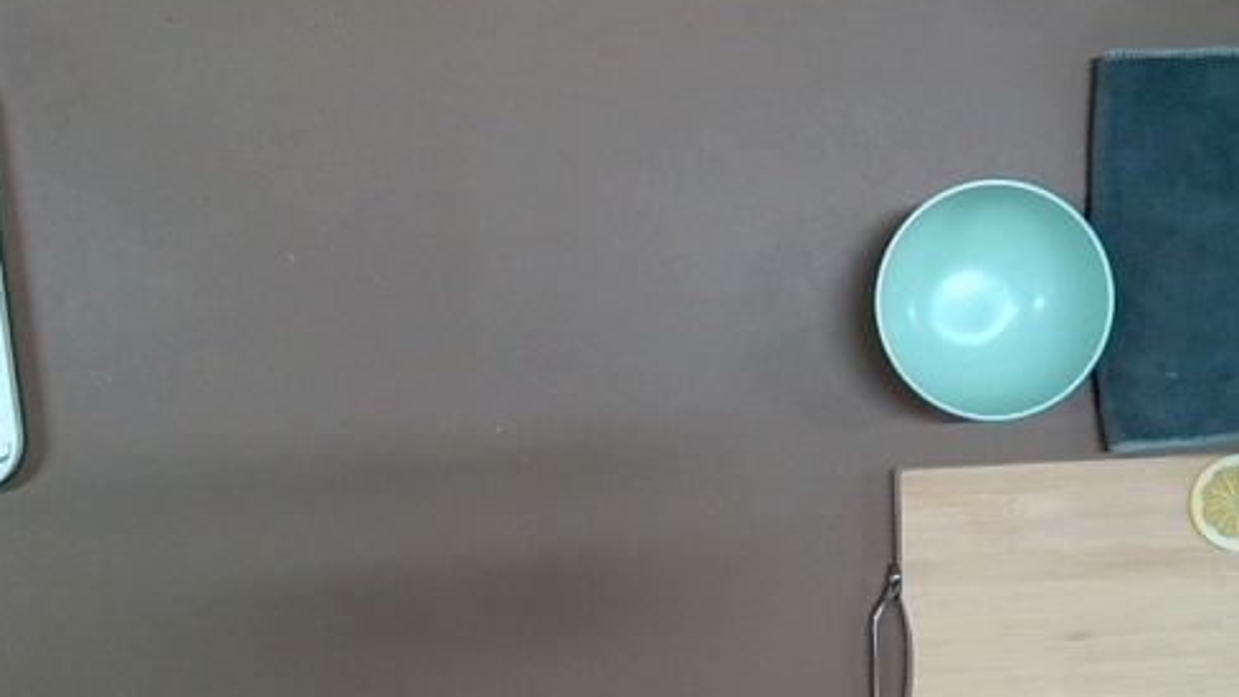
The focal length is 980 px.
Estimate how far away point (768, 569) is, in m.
0.601
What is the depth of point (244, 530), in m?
0.599
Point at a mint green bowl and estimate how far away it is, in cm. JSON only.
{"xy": [997, 277], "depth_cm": 58.2}
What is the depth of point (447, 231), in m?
0.591
